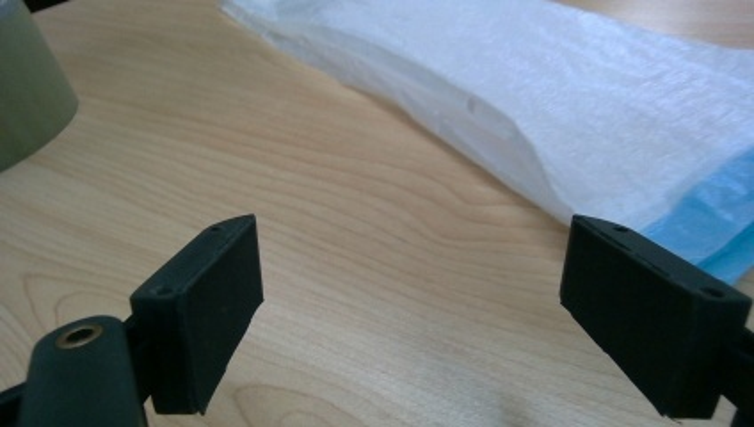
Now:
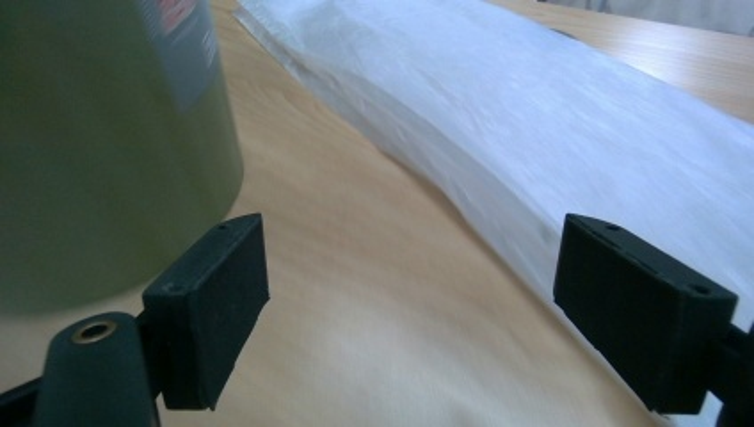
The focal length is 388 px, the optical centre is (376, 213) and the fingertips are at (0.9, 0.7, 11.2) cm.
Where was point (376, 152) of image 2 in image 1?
[339, 84]
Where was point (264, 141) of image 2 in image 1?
[242, 87]
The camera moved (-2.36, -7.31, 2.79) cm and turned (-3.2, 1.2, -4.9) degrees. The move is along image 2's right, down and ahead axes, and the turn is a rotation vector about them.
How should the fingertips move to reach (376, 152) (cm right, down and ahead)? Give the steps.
Same point in image 1: (339, 84)
Lens distortion: small
With the camera's turn undone = (339, 84) rotated by (3.2, -1.2, 4.9) degrees = (342, 56)
Disparity in y = 56 - 152 = -96 px
Pixels from centre = 56 - 213 = -157 px
Depth = (focal length × move down - pixels from centre × move ahead) / disparity = (388 × (-7.31) - (-157) × 2.79) / (-96) = (-2836.28 - (-438.03)) / (-96) = -2398.25 / (-96) = 25.0 cm
Right of the camera = (x - centre x) × depth / focal length = (376 - 376) × 25.0 / 388 = 0.0 cm
Down from the camera = (y - centre y) × depth / focal length = (152 - 213) × 25.0 / 388 = -3.9 cm
From the fingertips = (right, down, depth) - fingertips = (0.0, -3.9, 25.0) - (0.9, 0.7, 11.2) = (-0.9, -4.6, 13.8) cm
Between the fingers? no
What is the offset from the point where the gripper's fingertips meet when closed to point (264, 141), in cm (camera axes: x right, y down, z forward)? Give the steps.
Same point in image 1: (242, 87)
Lens distortion: small
With the camera's turn undone = (242, 87) rotated by (3.2, -1.2, 4.9) degrees = (242, 50)
Disparity in y = 50 - 141 = -91 px
Pixels from centre = 50 - 213 = -163 px
Depth = (focal length × move down - pixels from centre × move ahead) / disparity = (388 × (-7.31) - (-163) × 2.79) / (-91) = (-2836.28 - (-454.77)) / (-91) = -2381.51 / (-91) = 26.2 cm
Right of the camera = (x - centre x) × depth / focal length = (264 - 376) × 26.2 / 388 = -7.6 cm
Down from the camera = (y - centre y) × depth / focal length = (141 - 213) × 26.2 / 388 = -4.9 cm
From the fingertips = (right, down, depth) - fingertips = (-7.6, -4.9, 26.2) - (0.9, 0.7, 11.2) = (-8.5, -5.6, 15.0) cm
Between the fingers? no
